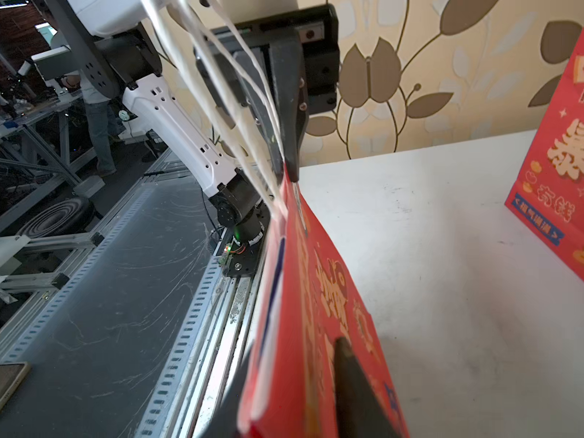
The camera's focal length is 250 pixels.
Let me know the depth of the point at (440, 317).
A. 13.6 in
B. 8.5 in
A. 13.6 in

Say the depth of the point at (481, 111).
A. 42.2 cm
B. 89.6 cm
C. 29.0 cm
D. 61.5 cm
D. 61.5 cm

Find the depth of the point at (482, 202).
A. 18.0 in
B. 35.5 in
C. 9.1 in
A. 18.0 in

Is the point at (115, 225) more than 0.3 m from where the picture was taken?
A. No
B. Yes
B. Yes

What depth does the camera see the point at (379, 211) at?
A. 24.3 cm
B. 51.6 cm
B. 51.6 cm

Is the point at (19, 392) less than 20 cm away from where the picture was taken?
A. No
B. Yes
A. No

